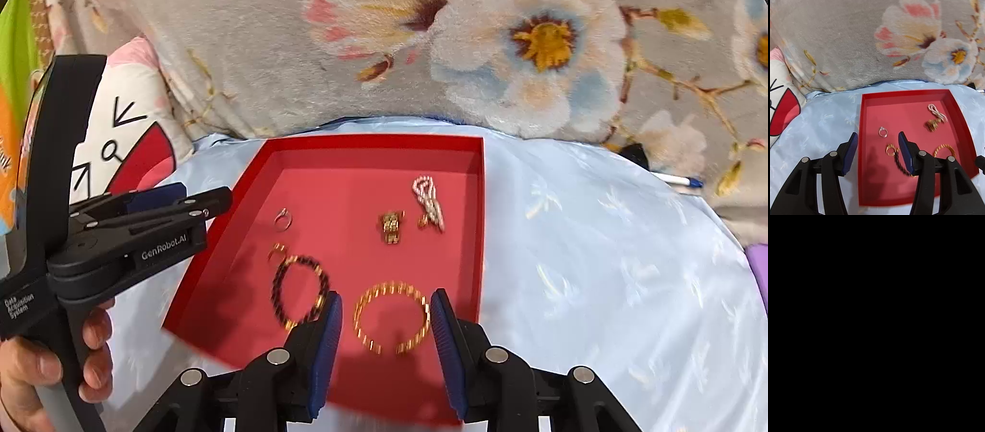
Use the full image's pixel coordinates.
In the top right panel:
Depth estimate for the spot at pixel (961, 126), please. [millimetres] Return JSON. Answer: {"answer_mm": 185}
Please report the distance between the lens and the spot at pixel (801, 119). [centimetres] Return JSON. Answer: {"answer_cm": 27.2}
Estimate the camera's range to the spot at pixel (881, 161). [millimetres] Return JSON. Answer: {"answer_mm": 192}
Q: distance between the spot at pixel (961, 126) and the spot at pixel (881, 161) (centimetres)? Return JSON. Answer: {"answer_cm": 20.8}
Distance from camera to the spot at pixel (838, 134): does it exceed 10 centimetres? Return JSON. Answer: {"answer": true}
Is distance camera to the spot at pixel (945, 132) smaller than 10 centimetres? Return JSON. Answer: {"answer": false}
